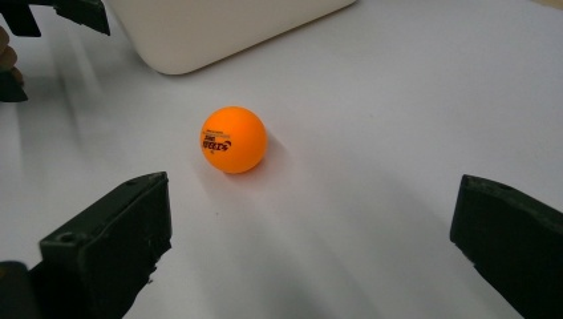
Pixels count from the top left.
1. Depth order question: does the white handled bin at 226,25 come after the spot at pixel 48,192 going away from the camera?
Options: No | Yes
Yes
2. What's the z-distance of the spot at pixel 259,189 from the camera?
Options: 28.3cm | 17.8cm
17.8cm
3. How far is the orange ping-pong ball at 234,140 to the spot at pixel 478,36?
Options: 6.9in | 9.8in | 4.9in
9.8in
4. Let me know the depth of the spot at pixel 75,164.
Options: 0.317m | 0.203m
0.203m
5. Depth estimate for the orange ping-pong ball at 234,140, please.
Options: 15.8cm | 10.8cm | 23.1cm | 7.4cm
15.8cm
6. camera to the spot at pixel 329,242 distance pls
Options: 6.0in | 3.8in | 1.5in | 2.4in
6.0in
